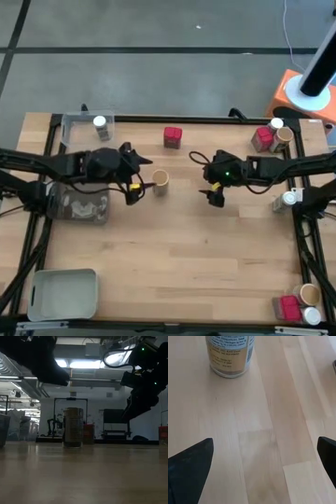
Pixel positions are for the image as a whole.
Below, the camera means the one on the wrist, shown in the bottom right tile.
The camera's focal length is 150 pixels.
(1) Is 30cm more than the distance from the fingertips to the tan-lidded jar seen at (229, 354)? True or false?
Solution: True
